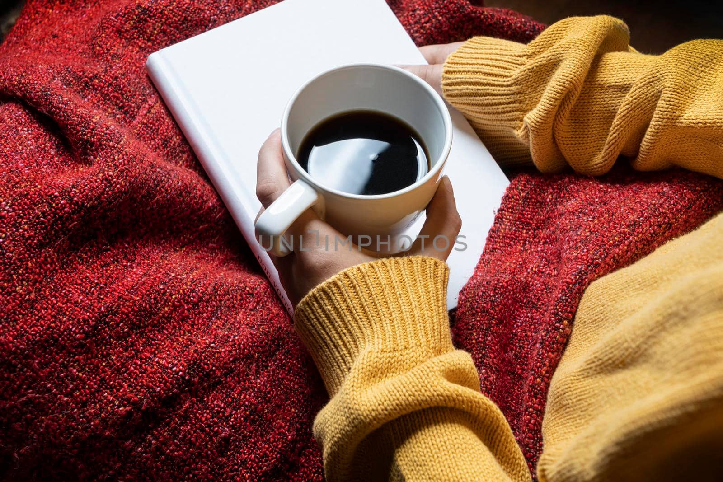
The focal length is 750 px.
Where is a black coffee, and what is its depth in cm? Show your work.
Position in the image: (363, 154)
Edge pixels: (298, 149), (427, 156)
Span in the image = sqrt((427 - 298)**2 + (156 - 149)**2) = 129 px
Actual span ~ 7.1 cm
Depth = focal length * actual span / span in the image = 750 * 7.1 / 129 = 41.3 cm
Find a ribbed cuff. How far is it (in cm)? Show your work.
Position in the image: (375, 313)
Edge pixels: (302, 339), (446, 287)
Span in the image = sqrt((446 - 302)**2 + (339 - 287)**2) = 153 px
Actual span ~ 8.0 cm
Depth = focal length * actual span / span in the image = 750 * 8.0 / 153 = 39.2 cm
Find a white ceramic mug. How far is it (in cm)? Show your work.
Position in the image: (349, 98)
Edge pixels: (279, 254), (416, 77)
Span in the image = sqrt((416 - 279)**2 + (254 - 77)**2) = 224 px
Actual span ~ 11.6 cm
Depth = focal length * actual span / span in the image = 750 * 11.6 / 224 = 38.8 cm
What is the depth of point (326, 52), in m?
0.494
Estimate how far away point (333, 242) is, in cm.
39.3
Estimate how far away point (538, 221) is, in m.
0.464
